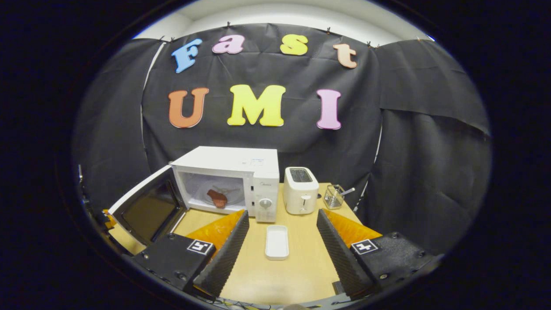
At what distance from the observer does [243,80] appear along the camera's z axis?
0.779 m

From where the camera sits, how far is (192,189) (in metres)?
0.532

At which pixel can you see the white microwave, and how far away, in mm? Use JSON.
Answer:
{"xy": [228, 164], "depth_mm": 478}

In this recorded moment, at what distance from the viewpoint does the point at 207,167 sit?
437 mm

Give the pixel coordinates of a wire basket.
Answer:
(334, 196)

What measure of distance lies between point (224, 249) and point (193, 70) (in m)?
1.122

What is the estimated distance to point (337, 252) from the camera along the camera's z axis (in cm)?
7.0

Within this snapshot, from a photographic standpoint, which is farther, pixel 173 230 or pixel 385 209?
pixel 385 209

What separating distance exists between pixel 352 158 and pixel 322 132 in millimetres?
325

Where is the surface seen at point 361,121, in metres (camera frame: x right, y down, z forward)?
(0.617, -0.277, 0.836)

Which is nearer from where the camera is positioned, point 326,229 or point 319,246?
point 326,229

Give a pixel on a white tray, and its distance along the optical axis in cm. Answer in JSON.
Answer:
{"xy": [276, 242], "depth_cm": 38.9}

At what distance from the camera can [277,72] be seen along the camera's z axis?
0.773 metres

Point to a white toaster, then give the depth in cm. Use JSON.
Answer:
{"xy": [299, 196], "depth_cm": 52.8}

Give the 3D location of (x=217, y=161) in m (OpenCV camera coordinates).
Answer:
(-0.219, 0.029, 0.499)

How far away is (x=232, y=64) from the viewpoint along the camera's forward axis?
0.721m

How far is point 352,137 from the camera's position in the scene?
0.876 meters

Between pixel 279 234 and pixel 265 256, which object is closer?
pixel 265 256

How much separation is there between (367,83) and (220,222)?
46.52 inches

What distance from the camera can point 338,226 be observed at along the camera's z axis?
0.100 m

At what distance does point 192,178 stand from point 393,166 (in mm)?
1176
